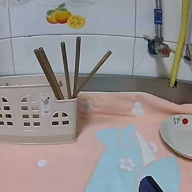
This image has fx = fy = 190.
How much deeper does the surface at (146,25) sit in the image than the surface at (50,136)? Use a full sentence.
Depth-wise, the surface at (146,25) exceeds the surface at (50,136) by 7.6 cm.
Which one's nearer, the cream utensil holder @ (35,116) or the surface at (152,21)? Use a full sentence.
Comparing the cream utensil holder @ (35,116) and the surface at (152,21), the smaller distance from the camera belongs to the cream utensil holder @ (35,116).
Checking: how far is the surface at (187,59) from my camera right now? Use a full sentence.
By my estimate, the surface at (187,59) is 51.8 cm from the camera.
What is the distance between the camera and the surface at (93,182)? Use a full sentence.
The camera is separated from the surface at (93,182) by 32.1 cm.
Is the camera more than 100 cm away from the surface at (169,81)? True or false?
False
The surface at (56,34) — depth? Use a full sentence.
Looking through the camera, the surface at (56,34) is about 48.1 cm away.
